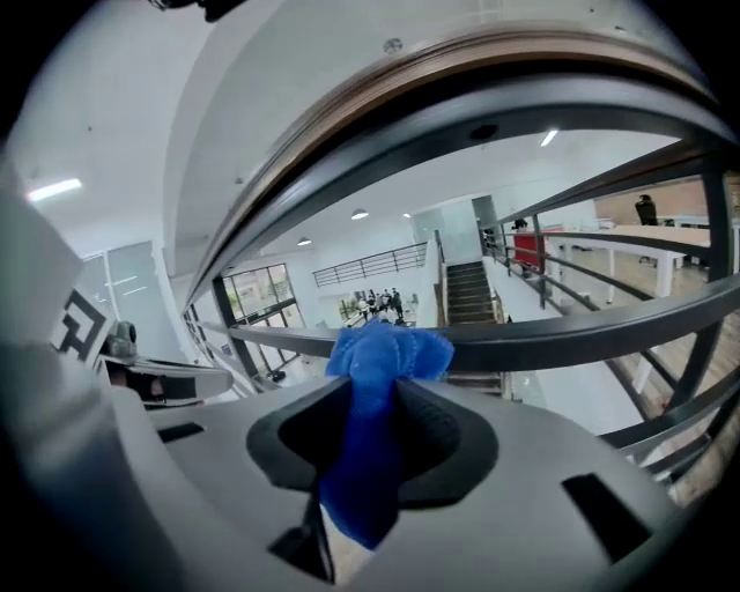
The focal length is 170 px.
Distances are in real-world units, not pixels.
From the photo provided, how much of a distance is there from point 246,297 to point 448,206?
9.19 m

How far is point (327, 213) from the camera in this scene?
6890 mm

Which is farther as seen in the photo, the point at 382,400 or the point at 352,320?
the point at 352,320

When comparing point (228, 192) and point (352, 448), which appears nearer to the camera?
point (352, 448)

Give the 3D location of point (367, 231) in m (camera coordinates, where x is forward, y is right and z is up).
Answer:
(7.138, -0.159, 2.472)

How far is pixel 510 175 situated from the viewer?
12.494ft

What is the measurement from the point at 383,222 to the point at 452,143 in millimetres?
6988

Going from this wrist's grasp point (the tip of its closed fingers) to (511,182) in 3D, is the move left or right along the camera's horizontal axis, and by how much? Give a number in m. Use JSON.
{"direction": "right", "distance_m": 4.240}

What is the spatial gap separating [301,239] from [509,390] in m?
8.39

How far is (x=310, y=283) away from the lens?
345.96 inches

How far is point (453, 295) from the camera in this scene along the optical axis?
4797mm

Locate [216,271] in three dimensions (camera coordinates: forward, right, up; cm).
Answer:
(36.5, -40.1, 5.0)

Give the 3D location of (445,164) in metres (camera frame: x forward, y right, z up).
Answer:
(4.572, 2.374, 3.984)

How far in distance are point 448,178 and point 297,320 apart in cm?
854.6

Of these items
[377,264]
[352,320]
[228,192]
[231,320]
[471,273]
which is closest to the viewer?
[231,320]

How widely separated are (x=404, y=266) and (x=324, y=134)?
21.962 ft

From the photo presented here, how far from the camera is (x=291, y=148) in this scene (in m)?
0.15

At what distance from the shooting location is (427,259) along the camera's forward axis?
13.476 ft

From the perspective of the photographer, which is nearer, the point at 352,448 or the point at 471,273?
the point at 352,448

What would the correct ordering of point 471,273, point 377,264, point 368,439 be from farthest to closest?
1. point 377,264
2. point 471,273
3. point 368,439

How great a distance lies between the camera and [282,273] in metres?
7.73

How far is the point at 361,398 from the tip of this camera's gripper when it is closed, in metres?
0.02

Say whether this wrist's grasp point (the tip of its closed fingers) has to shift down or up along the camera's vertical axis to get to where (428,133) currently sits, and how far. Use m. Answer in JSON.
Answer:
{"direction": "up", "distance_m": 0.220}

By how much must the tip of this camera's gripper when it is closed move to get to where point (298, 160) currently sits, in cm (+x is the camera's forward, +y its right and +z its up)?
(4.3, -6.8, 18.9)

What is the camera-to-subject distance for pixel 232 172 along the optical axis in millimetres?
2708

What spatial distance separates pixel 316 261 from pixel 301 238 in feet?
5.02

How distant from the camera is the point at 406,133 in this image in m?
0.14
